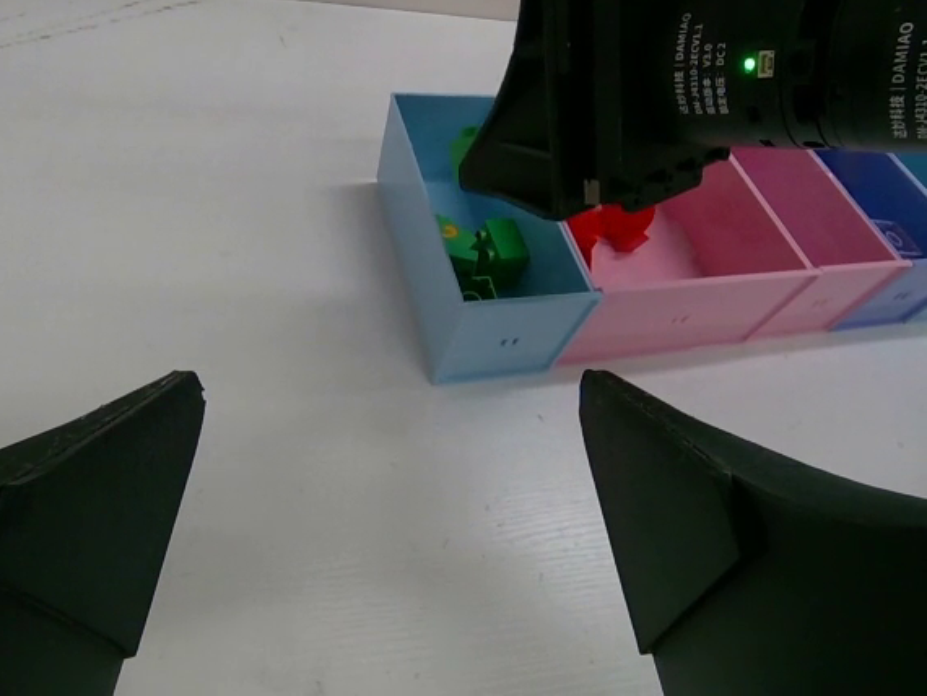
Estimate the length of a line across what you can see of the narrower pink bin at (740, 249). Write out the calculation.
Actual size ~ 15.8 cm
Opposite edges: (569, 363), (777, 220)
Size in the image = sqrt((777 - 569)**2 + (363 - 220)**2) = 252 px
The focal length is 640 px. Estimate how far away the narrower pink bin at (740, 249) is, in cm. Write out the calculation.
Distance from the camera = focal length * actual size / size in the image = 640 * 15.8 / 252 = 40.1 cm
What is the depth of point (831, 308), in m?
0.414
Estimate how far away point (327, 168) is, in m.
0.443
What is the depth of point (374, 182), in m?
0.443
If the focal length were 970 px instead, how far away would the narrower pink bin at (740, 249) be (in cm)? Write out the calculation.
Distance from the camera = focal length * actual size / size in the image = 970 * 15.8 / 252 = 60.8 cm
